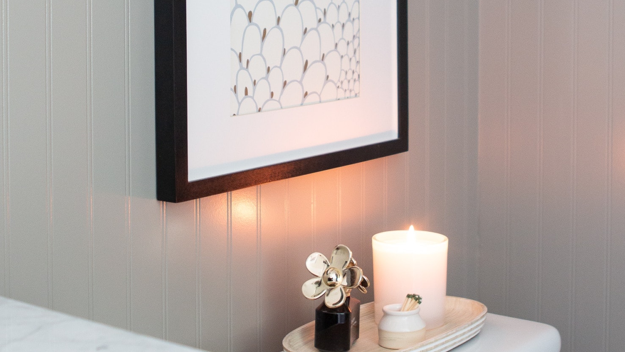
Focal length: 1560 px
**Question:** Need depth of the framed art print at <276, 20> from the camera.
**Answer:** around 1.65 meters

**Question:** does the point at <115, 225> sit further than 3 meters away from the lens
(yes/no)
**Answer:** no

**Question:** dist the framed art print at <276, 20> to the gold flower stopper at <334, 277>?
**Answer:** around 0.28 meters

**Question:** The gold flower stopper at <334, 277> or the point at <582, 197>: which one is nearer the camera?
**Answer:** the gold flower stopper at <334, 277>

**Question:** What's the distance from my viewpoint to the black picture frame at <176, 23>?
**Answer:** around 1.52 meters

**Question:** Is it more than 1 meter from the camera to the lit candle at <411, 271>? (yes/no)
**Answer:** yes

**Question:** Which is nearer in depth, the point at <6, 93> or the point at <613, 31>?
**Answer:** the point at <6, 93>

